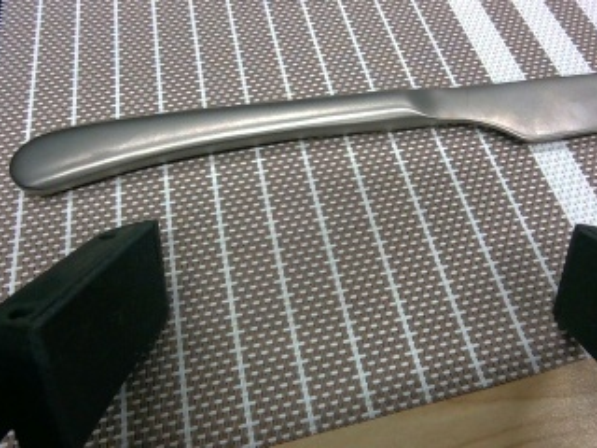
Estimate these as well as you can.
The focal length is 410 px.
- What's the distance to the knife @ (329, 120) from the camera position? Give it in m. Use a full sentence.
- Measured from the camera, the knife @ (329, 120) is 0.113 m away.
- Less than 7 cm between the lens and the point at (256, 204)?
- no
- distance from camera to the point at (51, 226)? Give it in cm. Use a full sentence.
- Looking through the camera, the point at (51, 226) is about 10.9 cm away.
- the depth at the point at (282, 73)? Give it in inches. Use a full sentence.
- The point at (282, 73) lies at roughly 5.0 in from the camera.
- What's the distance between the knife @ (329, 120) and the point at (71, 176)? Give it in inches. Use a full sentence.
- The distance of the knife @ (329, 120) from the point at (71, 176) is about 2.7 in.
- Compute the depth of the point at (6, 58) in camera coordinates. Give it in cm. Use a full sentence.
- Along the camera's viewing axis, the point at (6, 58) is 13.6 cm out.
